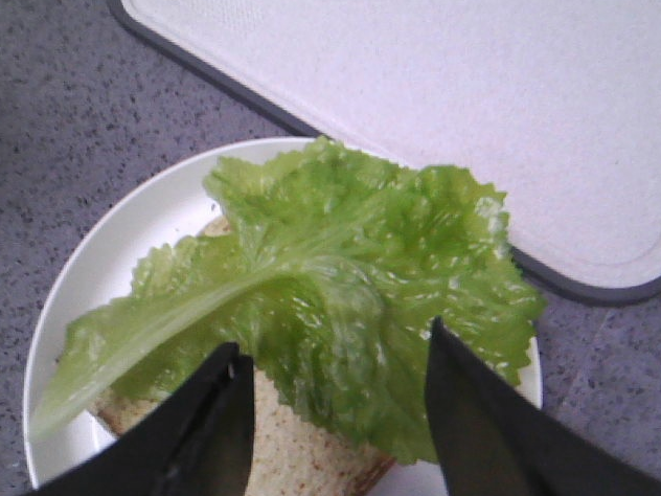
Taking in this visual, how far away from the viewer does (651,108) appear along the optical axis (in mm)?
248

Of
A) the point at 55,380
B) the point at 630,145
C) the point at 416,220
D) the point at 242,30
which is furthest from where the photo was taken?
the point at 242,30

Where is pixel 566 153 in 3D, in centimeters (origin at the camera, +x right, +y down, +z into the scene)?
(10.9, -4.4, 23.9)

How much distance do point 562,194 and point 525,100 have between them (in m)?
0.05

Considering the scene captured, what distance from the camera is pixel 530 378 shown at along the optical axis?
0.18 m

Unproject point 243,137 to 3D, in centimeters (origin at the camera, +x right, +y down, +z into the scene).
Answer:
(-4.3, -5.4, 25.0)

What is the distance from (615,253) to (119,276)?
8.15 inches

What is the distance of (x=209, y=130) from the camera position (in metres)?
0.25

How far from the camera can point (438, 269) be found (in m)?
0.18

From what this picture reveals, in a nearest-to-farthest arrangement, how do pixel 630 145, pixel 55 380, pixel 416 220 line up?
pixel 55 380
pixel 416 220
pixel 630 145

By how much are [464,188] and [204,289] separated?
10.3cm

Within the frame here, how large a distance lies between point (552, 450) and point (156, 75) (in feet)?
0.83

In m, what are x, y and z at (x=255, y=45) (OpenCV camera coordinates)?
(-0.038, -0.104, 0.263)

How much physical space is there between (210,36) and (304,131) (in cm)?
7.6

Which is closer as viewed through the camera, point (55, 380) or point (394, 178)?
point (55, 380)

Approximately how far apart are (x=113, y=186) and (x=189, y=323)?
107mm

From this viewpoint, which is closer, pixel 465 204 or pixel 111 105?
pixel 465 204

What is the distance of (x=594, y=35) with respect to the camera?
0.870 feet

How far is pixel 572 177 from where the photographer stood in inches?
9.24

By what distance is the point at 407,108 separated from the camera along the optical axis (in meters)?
0.25

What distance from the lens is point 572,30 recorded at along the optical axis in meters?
0.27

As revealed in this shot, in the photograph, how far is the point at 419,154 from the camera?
24.0cm

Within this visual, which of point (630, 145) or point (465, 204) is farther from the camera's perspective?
point (630, 145)
